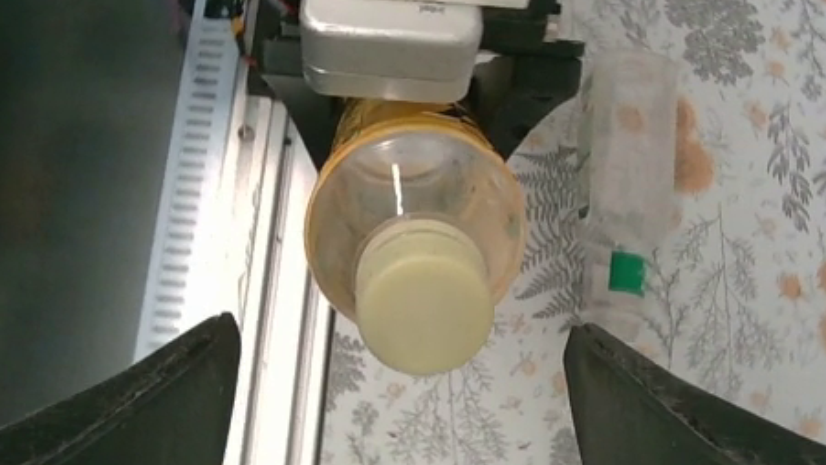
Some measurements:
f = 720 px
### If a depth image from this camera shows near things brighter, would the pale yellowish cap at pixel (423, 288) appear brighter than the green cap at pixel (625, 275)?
yes

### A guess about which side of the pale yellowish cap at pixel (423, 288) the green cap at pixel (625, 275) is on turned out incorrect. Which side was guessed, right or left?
left

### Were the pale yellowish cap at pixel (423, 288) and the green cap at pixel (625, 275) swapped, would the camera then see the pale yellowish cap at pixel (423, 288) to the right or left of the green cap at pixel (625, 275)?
right

